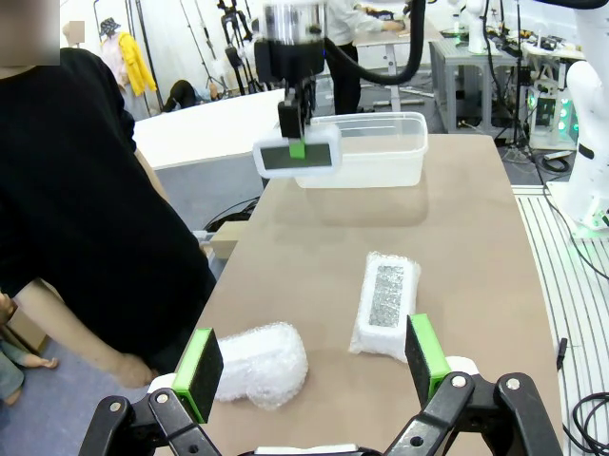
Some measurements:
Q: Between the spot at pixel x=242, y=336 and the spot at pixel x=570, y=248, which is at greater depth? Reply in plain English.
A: The more distant is the spot at pixel x=570, y=248.
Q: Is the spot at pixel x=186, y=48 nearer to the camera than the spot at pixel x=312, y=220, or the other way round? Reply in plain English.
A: The spot at pixel x=312, y=220 is nearer.
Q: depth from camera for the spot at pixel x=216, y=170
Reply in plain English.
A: Its depth is about 2984 mm.
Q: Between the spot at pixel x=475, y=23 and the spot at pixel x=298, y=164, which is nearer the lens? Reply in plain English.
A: The spot at pixel x=298, y=164 is in front.
